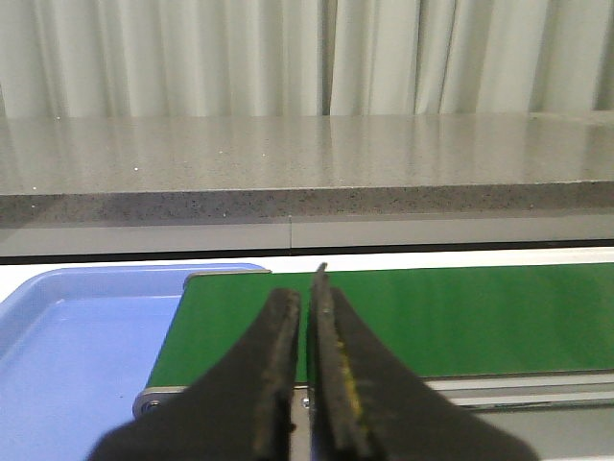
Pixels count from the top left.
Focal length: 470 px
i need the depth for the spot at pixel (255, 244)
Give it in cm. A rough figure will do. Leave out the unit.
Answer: 63
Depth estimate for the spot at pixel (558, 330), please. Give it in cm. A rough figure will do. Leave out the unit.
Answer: 35
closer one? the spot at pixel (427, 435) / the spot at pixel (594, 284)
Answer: spot at pixel (427, 435)
